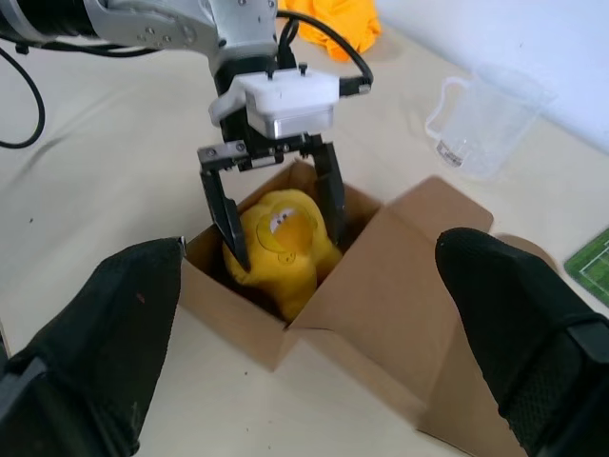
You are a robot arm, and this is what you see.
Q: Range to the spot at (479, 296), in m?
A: About 0.081 m.
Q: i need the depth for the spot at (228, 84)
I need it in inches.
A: About 9.5 in.
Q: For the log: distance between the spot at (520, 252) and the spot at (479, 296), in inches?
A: About 0.5 in.
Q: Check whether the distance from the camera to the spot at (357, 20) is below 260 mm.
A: No.
